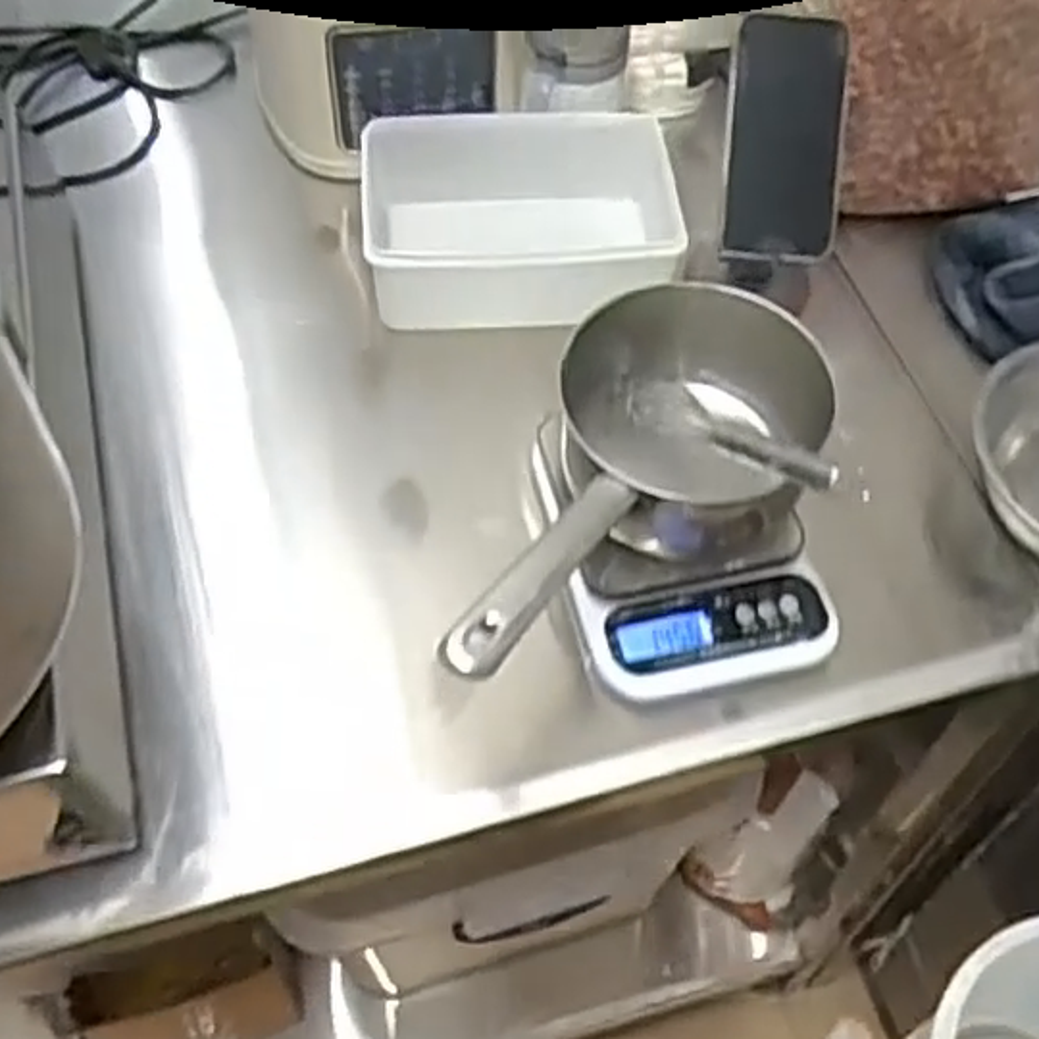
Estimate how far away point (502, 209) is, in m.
0.84
